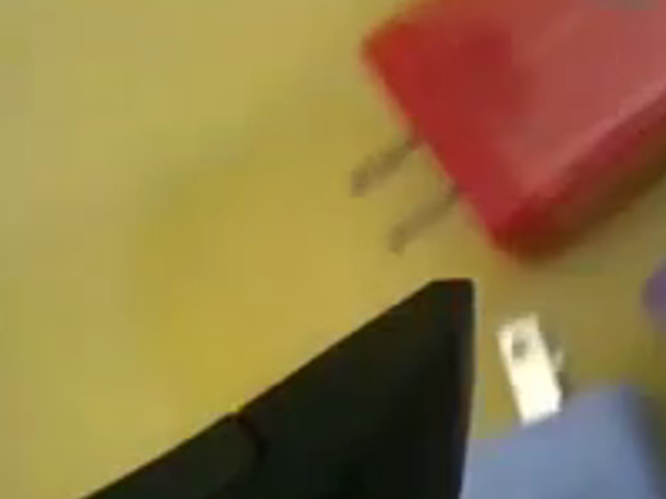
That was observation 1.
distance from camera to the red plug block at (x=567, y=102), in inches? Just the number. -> 6.7
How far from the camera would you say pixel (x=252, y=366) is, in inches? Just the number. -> 8.5
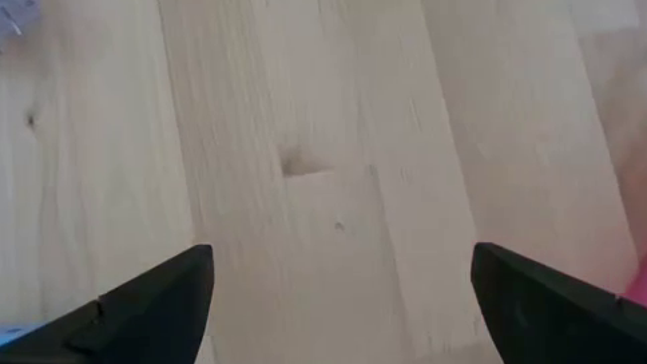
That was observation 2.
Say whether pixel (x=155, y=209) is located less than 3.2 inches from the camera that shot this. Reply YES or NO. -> NO.
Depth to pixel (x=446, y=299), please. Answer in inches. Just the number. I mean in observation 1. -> 4.0
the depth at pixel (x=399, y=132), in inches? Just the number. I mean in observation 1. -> 8.4
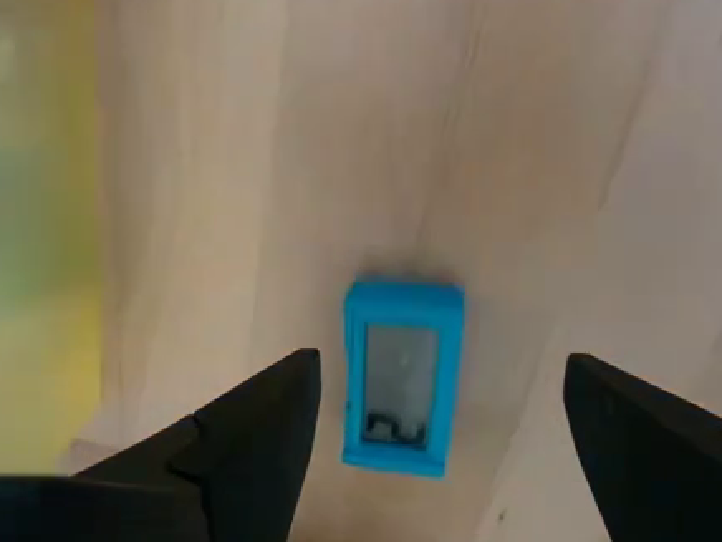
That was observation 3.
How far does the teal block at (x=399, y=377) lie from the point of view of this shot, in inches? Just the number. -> 6.6
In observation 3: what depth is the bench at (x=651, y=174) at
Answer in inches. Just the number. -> 5.5
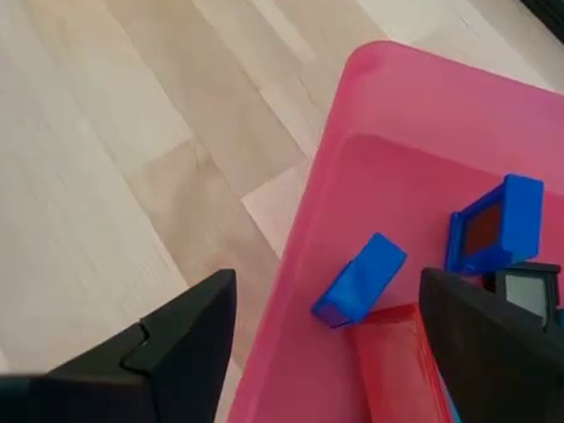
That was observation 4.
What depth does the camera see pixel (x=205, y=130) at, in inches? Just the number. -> 9.8
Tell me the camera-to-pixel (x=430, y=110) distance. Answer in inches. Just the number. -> 8.8
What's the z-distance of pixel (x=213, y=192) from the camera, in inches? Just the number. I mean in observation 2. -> 8.1
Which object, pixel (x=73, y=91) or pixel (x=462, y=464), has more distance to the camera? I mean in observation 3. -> pixel (x=462, y=464)
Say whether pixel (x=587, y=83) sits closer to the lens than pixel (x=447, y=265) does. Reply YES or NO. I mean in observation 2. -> NO.
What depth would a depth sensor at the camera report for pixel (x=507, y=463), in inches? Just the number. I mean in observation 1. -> 5.8
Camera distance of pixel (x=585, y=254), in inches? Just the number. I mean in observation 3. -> 6.0
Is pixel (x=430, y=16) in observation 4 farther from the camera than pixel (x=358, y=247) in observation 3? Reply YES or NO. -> YES.
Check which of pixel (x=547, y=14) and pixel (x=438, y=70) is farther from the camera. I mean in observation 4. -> pixel (x=547, y=14)
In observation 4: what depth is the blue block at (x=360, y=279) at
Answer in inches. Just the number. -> 6.4
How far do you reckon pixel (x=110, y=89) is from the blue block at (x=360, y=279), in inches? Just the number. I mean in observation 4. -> 7.5
